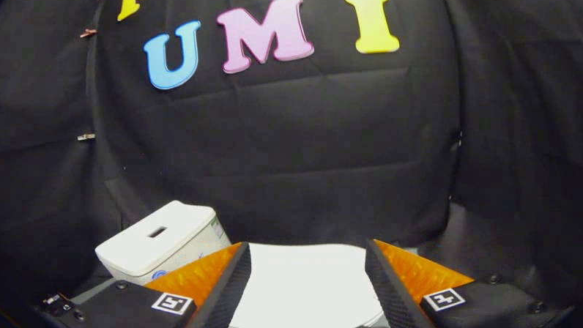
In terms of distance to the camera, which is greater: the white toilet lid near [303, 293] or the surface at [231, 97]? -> surface at [231, 97]
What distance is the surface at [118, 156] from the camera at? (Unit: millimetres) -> 1125
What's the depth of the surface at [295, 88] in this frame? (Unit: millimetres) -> 853
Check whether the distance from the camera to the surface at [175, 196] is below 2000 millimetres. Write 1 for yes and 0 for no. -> 1
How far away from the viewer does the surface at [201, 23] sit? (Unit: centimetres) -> 81.1
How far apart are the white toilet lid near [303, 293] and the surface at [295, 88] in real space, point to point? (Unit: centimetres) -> 78.2
